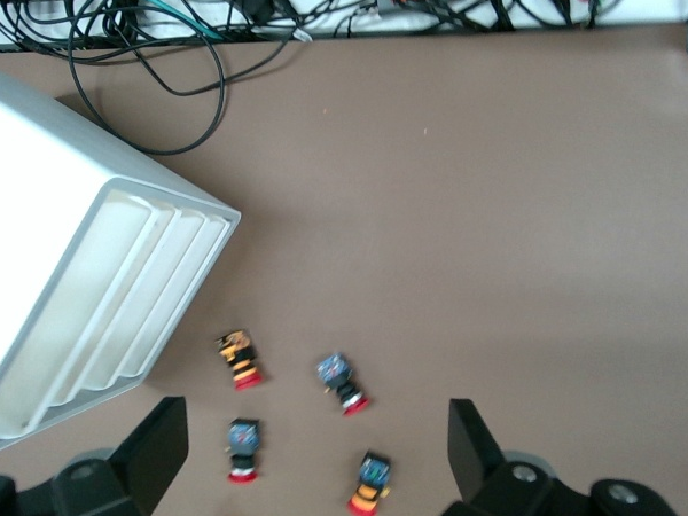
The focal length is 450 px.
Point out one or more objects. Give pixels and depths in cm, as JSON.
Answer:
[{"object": "red push buttons", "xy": [343, 381], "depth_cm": 57.2}, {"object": "white rack", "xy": [88, 286], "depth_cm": 40.3}]

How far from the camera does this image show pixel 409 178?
1.931ft

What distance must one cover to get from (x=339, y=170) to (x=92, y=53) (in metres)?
0.409

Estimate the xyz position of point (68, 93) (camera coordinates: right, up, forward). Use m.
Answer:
(-0.408, 0.243, 0.651)

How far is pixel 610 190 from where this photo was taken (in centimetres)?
55.9

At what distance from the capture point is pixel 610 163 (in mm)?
560

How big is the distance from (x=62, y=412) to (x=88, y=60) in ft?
1.605

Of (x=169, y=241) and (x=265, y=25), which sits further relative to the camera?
(x=265, y=25)

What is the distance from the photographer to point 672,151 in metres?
0.551

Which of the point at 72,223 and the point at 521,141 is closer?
the point at 72,223

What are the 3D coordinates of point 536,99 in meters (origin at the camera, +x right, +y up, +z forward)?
(0.249, 0.206, 0.570)

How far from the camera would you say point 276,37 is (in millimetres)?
614

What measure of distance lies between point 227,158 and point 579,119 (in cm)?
46.9

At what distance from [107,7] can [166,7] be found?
0.089 metres

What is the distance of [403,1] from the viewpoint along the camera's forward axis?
0.563m

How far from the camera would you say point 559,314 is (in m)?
0.566

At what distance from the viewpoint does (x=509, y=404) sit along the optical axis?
571mm

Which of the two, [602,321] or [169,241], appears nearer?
[169,241]
